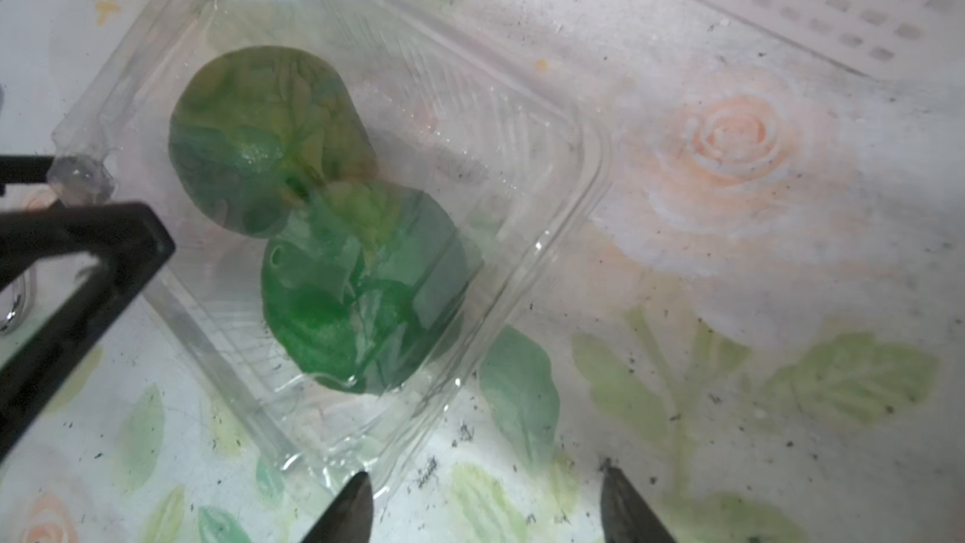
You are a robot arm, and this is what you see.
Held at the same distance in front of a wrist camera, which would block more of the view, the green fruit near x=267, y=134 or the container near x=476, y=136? the container
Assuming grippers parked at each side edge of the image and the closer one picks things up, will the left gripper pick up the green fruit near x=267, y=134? yes
